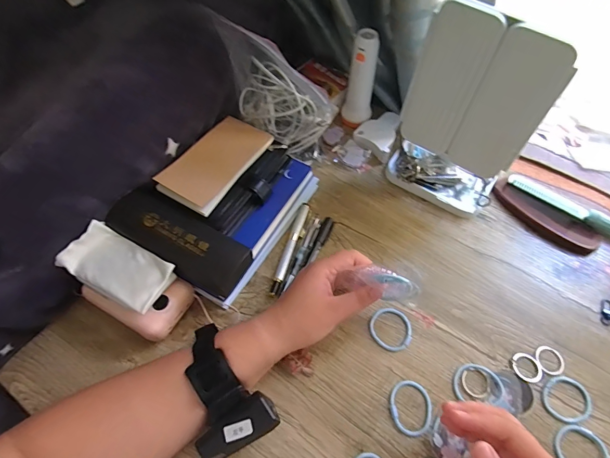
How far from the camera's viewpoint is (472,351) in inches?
16.49

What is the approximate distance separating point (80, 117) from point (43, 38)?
0.521ft

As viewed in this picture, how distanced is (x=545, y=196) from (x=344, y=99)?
32.1 cm

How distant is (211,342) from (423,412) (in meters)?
0.226

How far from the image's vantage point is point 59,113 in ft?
1.192

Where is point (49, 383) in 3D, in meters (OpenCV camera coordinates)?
(-0.266, 0.160, 0.406)

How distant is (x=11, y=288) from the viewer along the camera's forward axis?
36.8 centimetres

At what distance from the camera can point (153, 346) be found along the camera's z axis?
1.376 feet

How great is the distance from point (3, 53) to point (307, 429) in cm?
53.8

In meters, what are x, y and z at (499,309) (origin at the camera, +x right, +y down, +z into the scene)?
(0.231, 0.096, 0.445)

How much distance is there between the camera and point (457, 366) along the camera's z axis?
0.410 meters

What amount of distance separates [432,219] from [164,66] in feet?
1.222

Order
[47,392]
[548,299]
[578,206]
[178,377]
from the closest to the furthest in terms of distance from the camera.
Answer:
1. [178,377]
2. [47,392]
3. [548,299]
4. [578,206]

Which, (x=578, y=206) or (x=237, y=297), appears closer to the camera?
(x=237, y=297)

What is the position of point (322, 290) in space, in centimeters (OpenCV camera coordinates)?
(1.8, 6.1, 38.0)

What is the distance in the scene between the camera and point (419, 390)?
39.8 centimetres

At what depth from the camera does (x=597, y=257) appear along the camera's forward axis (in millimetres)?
480

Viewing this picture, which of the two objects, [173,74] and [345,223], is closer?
[173,74]

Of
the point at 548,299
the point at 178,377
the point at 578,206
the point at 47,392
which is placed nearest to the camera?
the point at 178,377

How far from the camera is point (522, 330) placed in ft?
1.412

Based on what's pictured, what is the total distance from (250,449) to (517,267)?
0.375 meters

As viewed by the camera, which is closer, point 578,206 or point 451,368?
point 451,368

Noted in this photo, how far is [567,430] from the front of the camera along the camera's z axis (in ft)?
1.230
